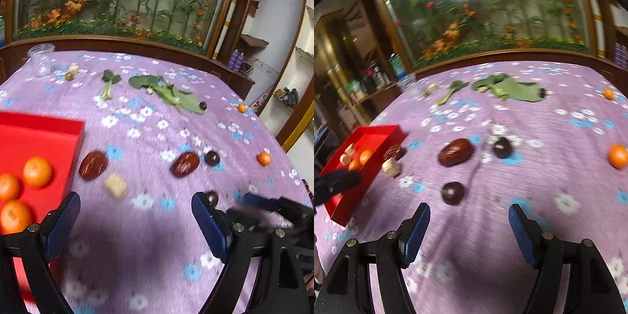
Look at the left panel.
[request] From this photo, how wide is the pale fruit chunk at pixel [116, 186]?
[reply] Just about 0.030m.
[request] What's the distance to the purple flowered desk at pixel [150, 119] from the camera position?
[reply] Estimated at 0.312m.
